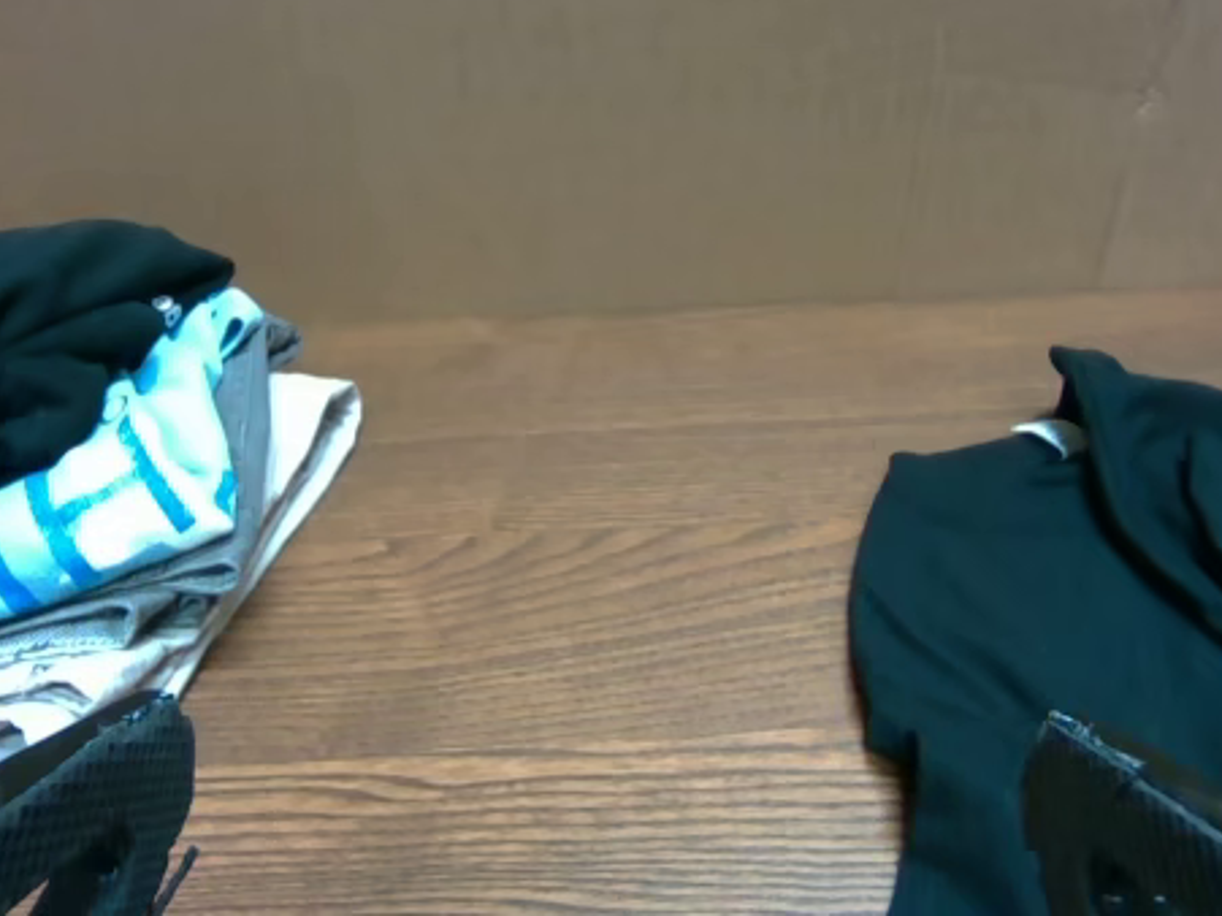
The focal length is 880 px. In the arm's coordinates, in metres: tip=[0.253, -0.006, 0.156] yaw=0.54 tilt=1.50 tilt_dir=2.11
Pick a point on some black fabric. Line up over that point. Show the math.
Black fabric: pixel (1198, 586)
Spot straight below the gripper: below the picture
Offset right in the picture ≈ 0.227 m
Offset up in the picture ≈ 0.203 m
Picture right, in the arm's axes = (cos(yaw), sin(yaw)) = (cos(0.54), sin(0.54)) = (0.858, 0.514)
Picture up, in the arm's axes = (-sin(yaw), cos(yaw)) = (-0.514, 0.858)
Move = offset right × picture right + offset up × picture up = 0.227 × (0.858, 0.514) + 0.203 × (-0.514, 0.858) = (0.090, 0.291) m
New position = tip + move = (0.253, -0.006) + (0.090, 0.291) = (0.343, 0.285) m
Distance to move = √(0.090² + 0.291²) = 0.305 m
Lined up before the move (within 0.02 m)? 0.305 ≥ 0.02, so no
